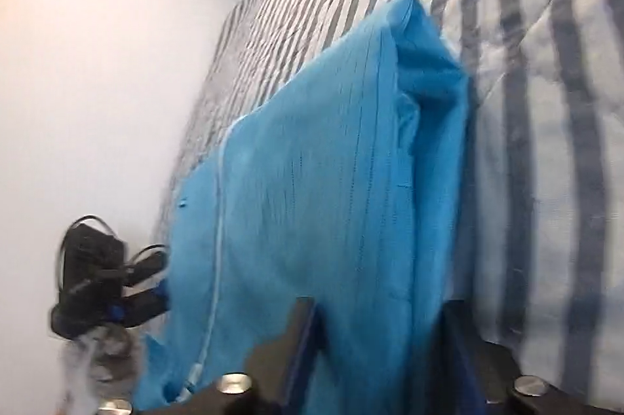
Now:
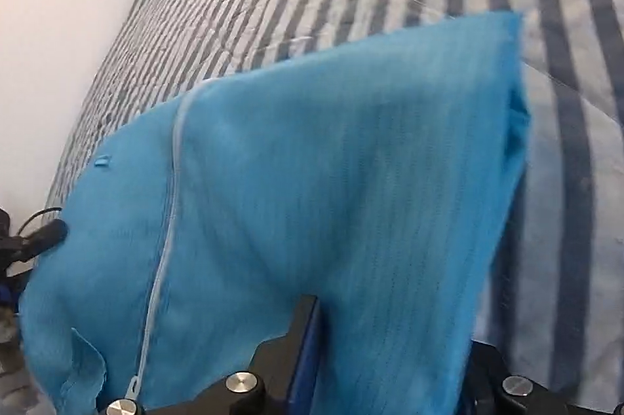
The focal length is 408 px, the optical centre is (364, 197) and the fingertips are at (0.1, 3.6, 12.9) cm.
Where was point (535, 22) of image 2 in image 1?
[545, 24]
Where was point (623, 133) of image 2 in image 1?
out of view
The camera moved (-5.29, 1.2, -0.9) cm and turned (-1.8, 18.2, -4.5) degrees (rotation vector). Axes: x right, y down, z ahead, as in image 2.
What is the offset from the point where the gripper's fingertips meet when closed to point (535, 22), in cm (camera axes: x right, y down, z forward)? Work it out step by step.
In image 1: (545, 24)
Lens distortion: significant, but it mostly cancels in the depth
With the camera's turn undone = (545, 24) rotated by (1.8, -18.2, 4.5) degrees = (418, 33)
Disparity in x = 418 − 535 = -117 px
Pixels from centre = 418 − 364 = 54 px
Depth = (focal length × move right − pixels from centre × move ahead) ÷ disparity = (408 × (-5.29) − 54 × (-0.9)) ÷ (-117) = (-2158.32 − (-48.6)) ÷ (-117) = -2109.72 ÷ (-117) = 18.0 cm
Right of the camera ≈ 8.7 cm
Down from the camera ≈ -8.9 cm
From the fingertips = (right, down, depth) − fingertips = (8.7, -8.9, 18.0) − (0.1, 3.6, 12.9) = (8.6, -12.5, 5.1) cm
Between the fingers? no
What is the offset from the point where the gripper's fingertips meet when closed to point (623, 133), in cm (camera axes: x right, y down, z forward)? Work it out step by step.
In image 1: out of view, so can't triangulate
Depth ≈ 13.8 cm
Right of the camera ≈ 10.4 cm
Down from the camera ≈ -2.6 cm
From the fingertips = (right, down, depth) − fingertips = (10.4, -2.6, 13.8) − (0.1, 3.6, 12.9) = (10.3, -6.2, 0.9) cm
Between the fingers? no
